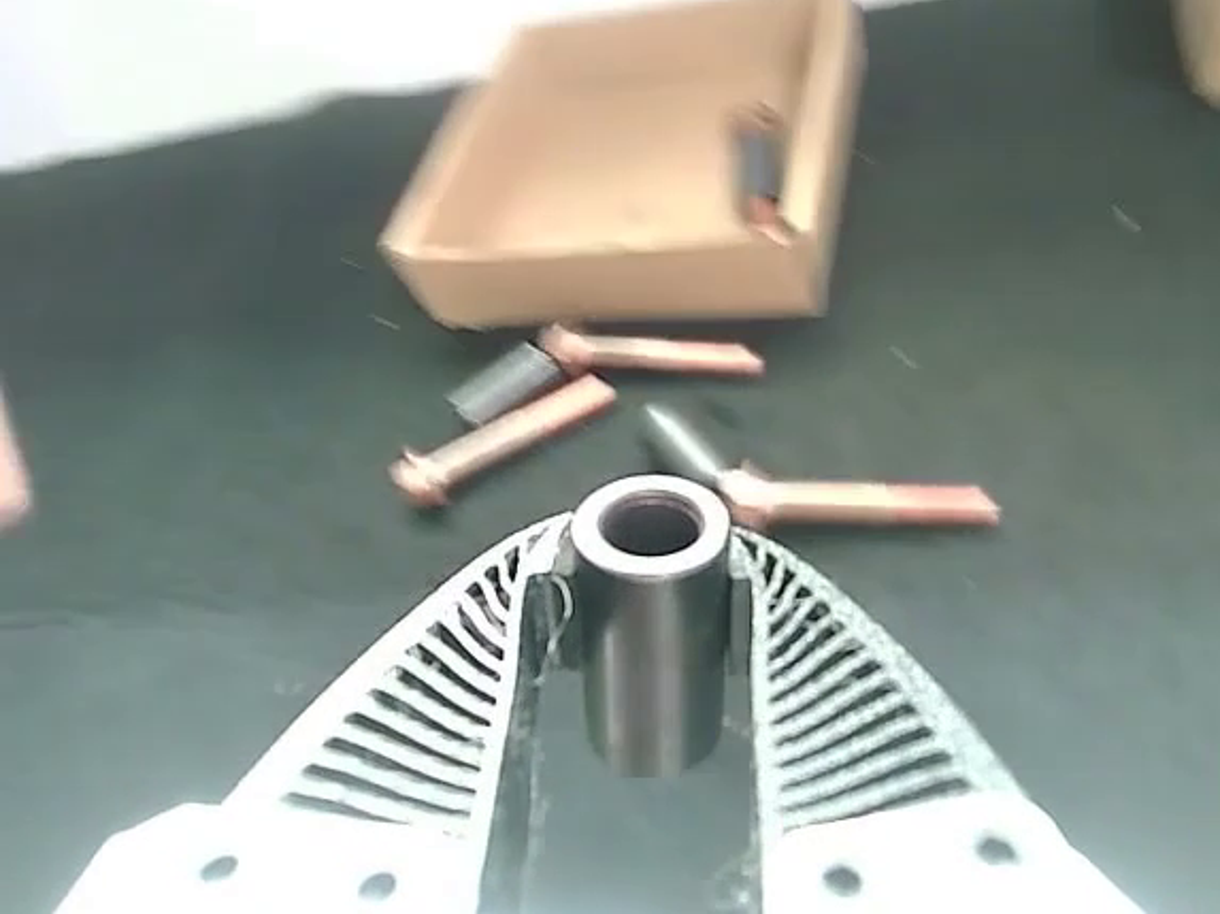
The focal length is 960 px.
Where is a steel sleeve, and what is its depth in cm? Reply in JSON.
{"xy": [650, 670], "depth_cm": 12.5}
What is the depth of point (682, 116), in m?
0.416
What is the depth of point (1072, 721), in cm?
23.5
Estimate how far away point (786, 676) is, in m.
0.104
